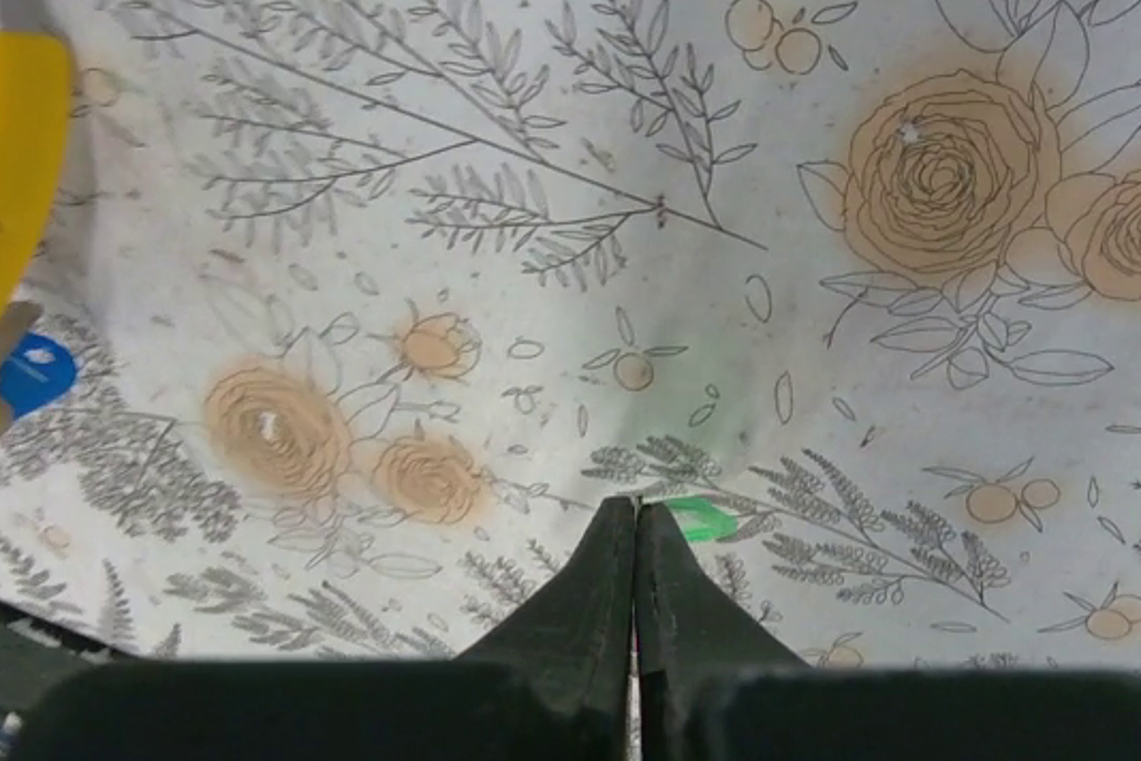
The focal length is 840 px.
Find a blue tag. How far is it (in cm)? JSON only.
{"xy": [39, 373], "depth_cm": 19.1}
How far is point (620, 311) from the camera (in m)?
0.185
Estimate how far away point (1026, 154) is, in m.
0.157
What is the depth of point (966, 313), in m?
0.174
